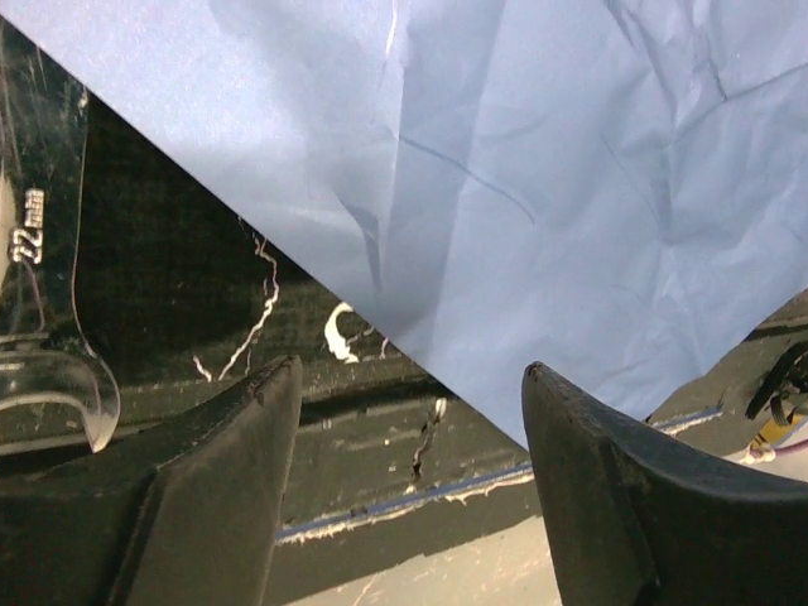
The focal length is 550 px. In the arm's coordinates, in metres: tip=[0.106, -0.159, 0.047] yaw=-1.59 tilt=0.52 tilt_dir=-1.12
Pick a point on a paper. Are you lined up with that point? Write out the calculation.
Paper: pixel (566, 177)
Where the gripper would land: (368, 318)
Gap right in the picture ~ 0.071 m
Gap up in the picture ~ 0.031 m
Picture right, in the arm's axes = (cos(yaw), sin(yaw)) = (cos(-1.59), sin(-1.59)) = (-0.019, -1.000)
Picture up, in the arm's axes = (-sin(yaw), cos(yaw)) = (1.000, -0.019)
Move = gap right * picture right + gap up * picture up = 0.071 * (-0.019, -1.000) + 0.031 * (1.000, -0.019) = (0.030, -0.072) m
Goal = tip + move = (0.106, -0.159) + (0.030, -0.072) = (0.136, -0.231) m
Length of the move = sqrt(0.030**2 + (-0.072)**2) = 0.078 m
Lined up (within 0.02 m)? 0.078 >= 0.02, so no
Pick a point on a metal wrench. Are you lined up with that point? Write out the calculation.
Metal wrench: pixel (15, 359)
Where the gripper would land: (368, 318)
Gap right in the picture ~ -0.088 m
Gap up in the picture ~ 0.017 m (as if seen from straight overhead; perspective puts the point's pixel below the landing spot)
Picture right, in the arm's axes = (cos(yaw), sin(yaw)) = (cos(-1.59), sin(-1.59)) = (-0.019, -1.000)
Picture up, in the arm's axes = (-sin(yaw), cos(yaw)) = (1.000, -0.019)
Move = gap right * picture right + gap up * picture up = -0.088 * (-0.019, -1.000) + 0.017 * (1.000, -0.019) = (0.019, 0.088) m
Goal = tip + move = (0.106, -0.159) + (0.019, 0.088) = (0.125, -0.071) m
Length of the move = sqrt(0.019**2 + 0.088**2) = 0.090 m
Lined up (within 0.02 m)? 0.090 >= 0.02, so no
